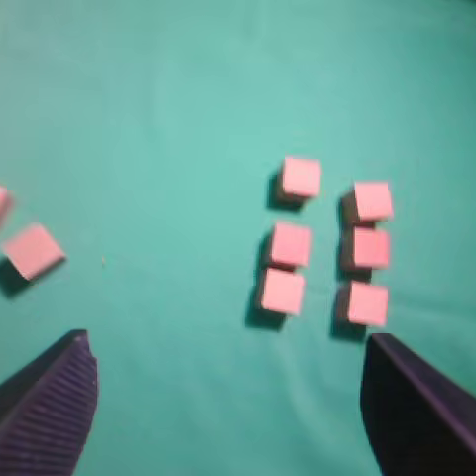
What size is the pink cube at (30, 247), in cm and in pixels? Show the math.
Real size ≈ 3.0 cm
Edges: (20, 233), (46, 269)
Size in the image = sqrt((46 - 20)^2 + (269 - 233)^2) = 44 px
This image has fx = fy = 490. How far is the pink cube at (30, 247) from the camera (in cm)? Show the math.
Depth = focal length * real size / size in the image = 490 * 3.0 / 44 = 33.4 cm
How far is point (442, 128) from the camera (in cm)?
45.0
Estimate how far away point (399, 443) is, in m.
0.097
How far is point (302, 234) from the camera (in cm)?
36.8
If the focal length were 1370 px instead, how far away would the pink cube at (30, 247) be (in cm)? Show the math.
Depth = focal length * real size / size in the image = 1370 * 3.0 / 44 = 93.4 cm
